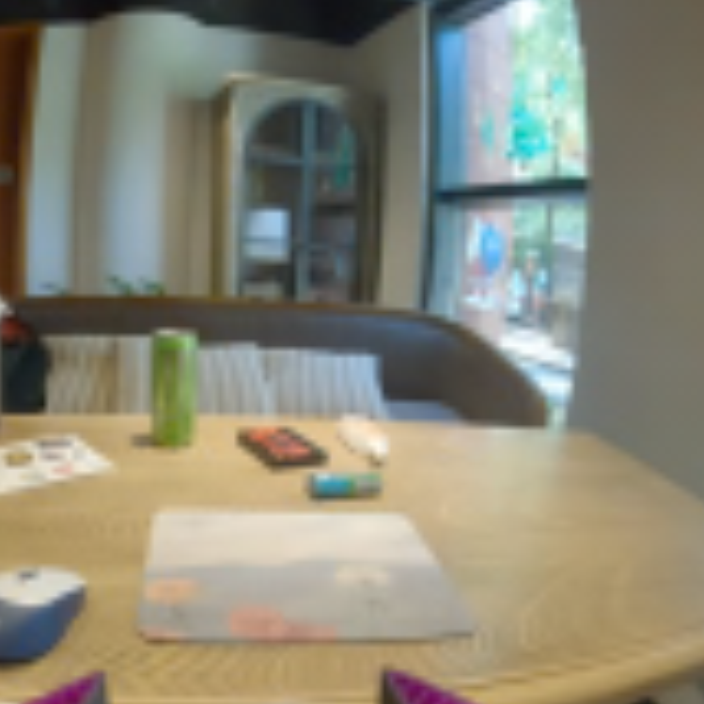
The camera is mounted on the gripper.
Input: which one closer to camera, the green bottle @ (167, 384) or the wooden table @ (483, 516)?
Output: wooden table
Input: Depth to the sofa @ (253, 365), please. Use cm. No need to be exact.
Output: 167
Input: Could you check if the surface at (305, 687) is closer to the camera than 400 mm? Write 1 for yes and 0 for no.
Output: 1
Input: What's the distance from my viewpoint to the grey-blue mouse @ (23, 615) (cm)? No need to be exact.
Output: 30
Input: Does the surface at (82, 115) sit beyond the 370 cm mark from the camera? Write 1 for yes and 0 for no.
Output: 0
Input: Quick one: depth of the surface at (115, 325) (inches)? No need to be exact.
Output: 68
